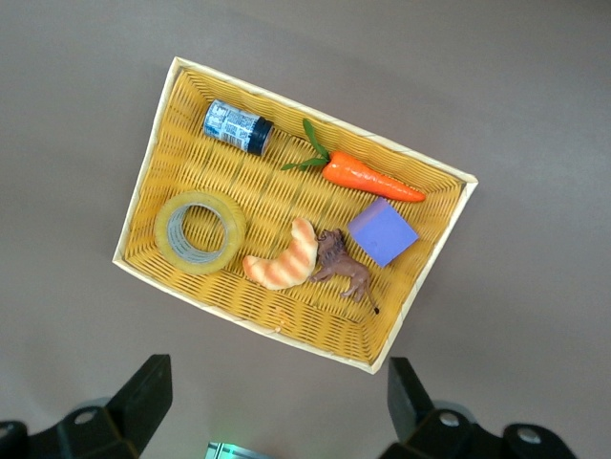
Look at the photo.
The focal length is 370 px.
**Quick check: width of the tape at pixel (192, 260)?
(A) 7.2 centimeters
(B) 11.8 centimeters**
B

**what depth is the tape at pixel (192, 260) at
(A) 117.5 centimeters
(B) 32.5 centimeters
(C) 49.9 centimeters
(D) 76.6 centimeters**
C

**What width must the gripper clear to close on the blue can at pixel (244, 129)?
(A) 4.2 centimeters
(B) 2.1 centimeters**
A

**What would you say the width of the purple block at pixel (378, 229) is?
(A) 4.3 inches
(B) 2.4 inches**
B

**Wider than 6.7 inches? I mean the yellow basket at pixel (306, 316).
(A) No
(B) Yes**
B

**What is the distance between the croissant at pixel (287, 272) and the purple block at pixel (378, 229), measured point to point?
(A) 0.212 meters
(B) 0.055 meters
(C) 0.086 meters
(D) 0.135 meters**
D

